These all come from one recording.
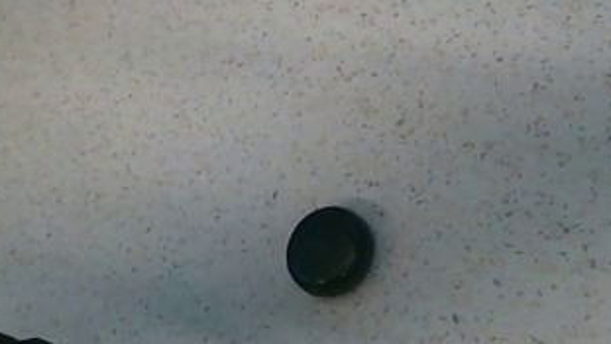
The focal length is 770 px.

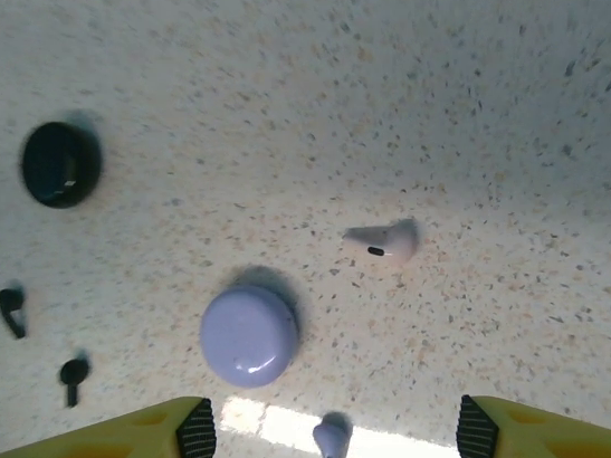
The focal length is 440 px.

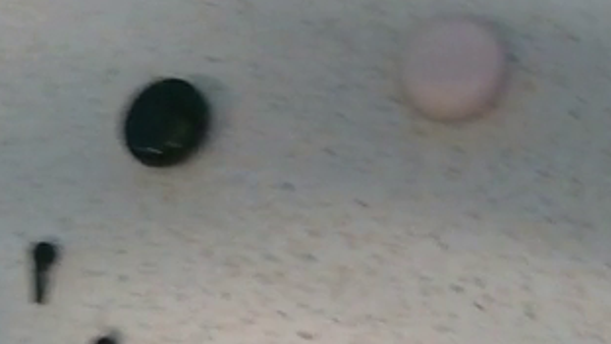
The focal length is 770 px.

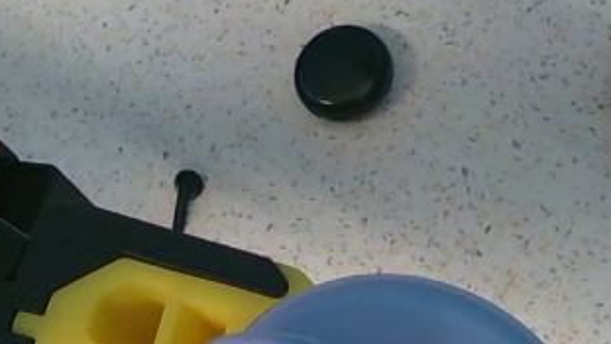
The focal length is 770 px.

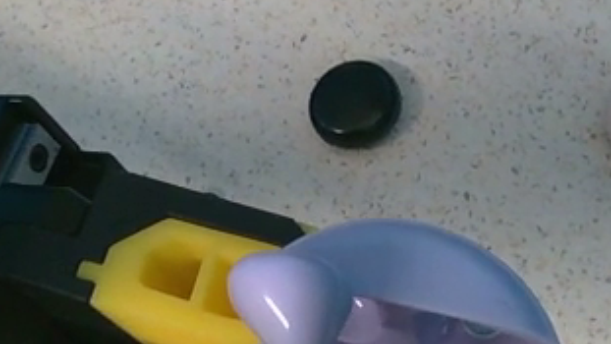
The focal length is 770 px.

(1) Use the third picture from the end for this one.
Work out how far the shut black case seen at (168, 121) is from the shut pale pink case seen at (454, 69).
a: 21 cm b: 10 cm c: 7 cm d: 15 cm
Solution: d
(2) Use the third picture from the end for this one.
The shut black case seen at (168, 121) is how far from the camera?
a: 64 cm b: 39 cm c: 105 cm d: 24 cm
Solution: b
